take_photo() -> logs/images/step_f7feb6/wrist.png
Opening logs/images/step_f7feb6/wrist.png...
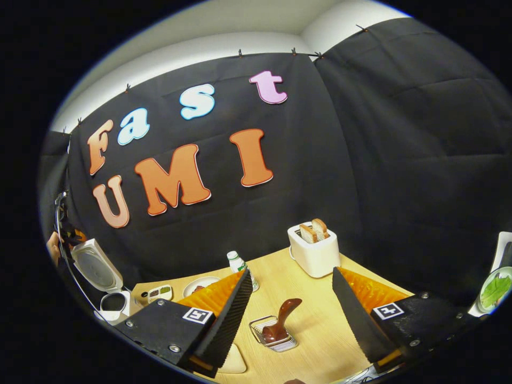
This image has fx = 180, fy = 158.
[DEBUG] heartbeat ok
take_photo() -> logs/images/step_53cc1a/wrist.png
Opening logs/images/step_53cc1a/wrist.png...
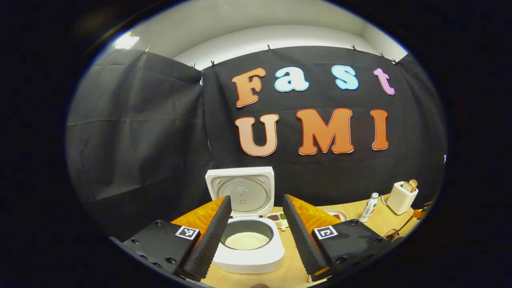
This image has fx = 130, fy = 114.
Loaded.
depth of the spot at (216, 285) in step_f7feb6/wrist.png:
4.4 inches
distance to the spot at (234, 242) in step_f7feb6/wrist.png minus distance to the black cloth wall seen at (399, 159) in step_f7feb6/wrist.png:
10.9 inches
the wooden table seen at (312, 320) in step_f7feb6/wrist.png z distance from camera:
12.0 inches
